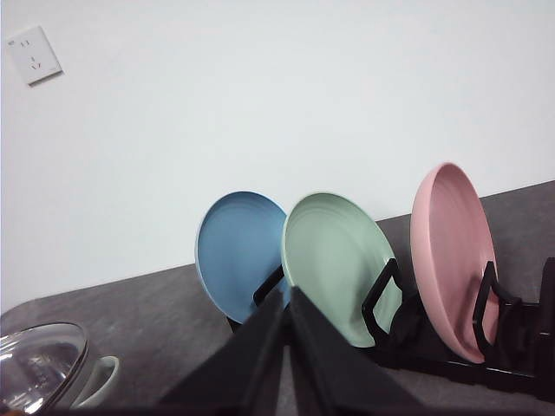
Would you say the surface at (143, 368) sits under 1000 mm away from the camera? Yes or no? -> yes
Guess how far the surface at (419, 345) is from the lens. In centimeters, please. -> 45.8 cm
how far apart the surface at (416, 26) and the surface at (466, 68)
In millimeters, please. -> 113 mm
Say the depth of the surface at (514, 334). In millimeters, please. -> 412 mm
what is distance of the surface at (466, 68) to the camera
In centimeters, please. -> 67.8 cm
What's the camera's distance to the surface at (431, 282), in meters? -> 0.334 m
